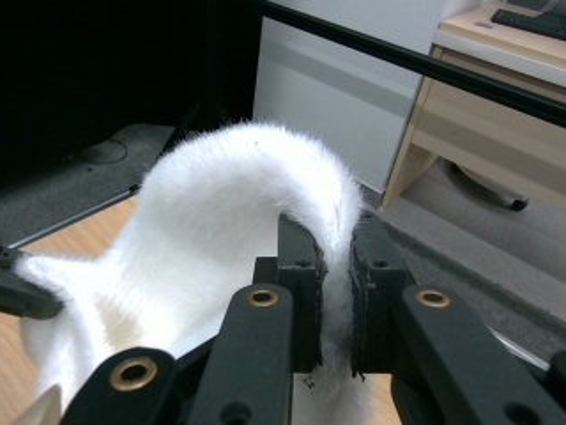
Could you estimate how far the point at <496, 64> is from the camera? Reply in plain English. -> 106.4 cm.
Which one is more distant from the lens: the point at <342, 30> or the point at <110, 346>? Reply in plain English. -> Farther: the point at <342, 30>
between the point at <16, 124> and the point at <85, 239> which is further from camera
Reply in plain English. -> The farther one is the point at <16, 124>.
